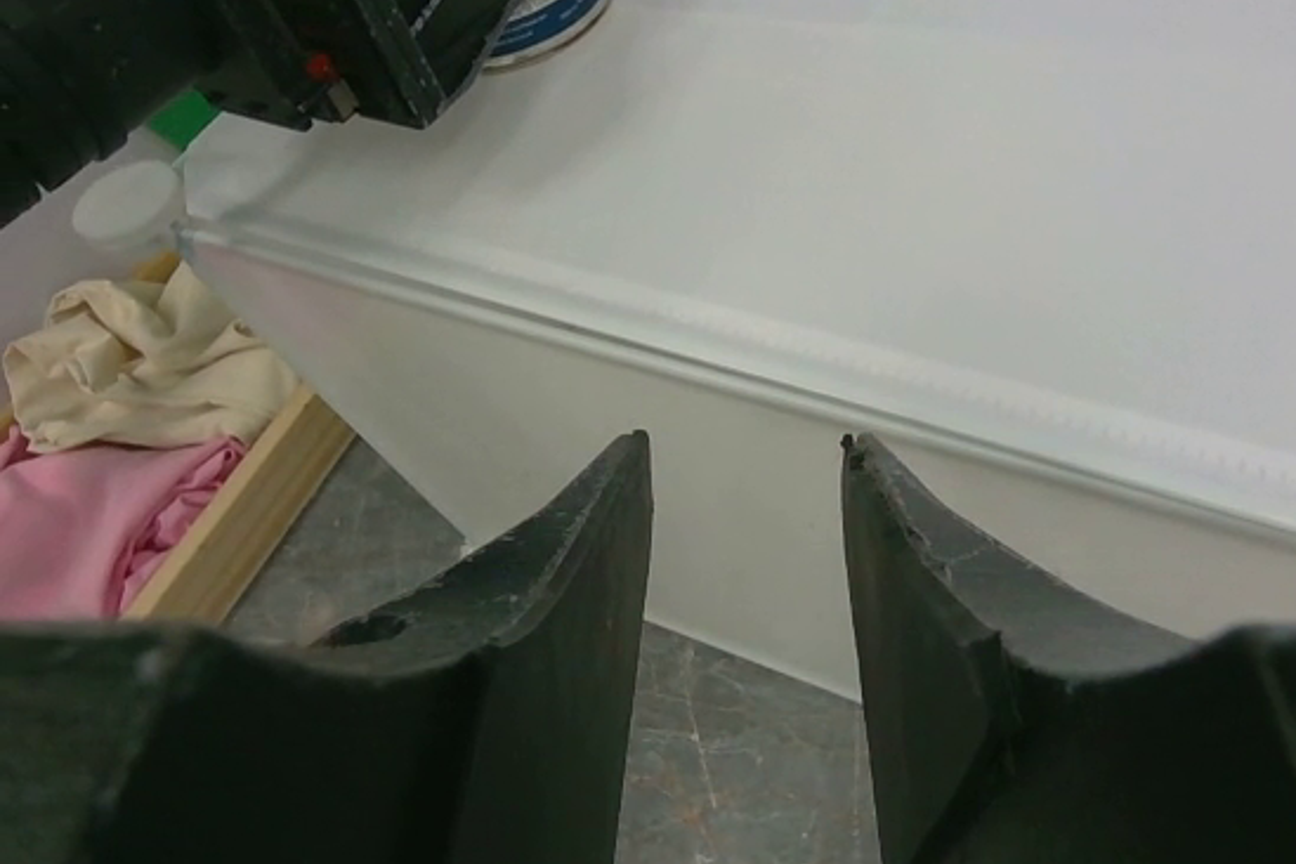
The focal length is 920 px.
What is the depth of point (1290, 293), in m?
0.215
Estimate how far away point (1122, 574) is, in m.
0.232
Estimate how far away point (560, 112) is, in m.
0.304
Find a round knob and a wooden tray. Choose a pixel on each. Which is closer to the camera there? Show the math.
Round knob: at (128, 208), depth ~ 30.6 cm
Wooden tray: at (239, 532), depth ~ 56.7 cm
Depths: 30.6 < 56.7
Closer to the camera: round knob
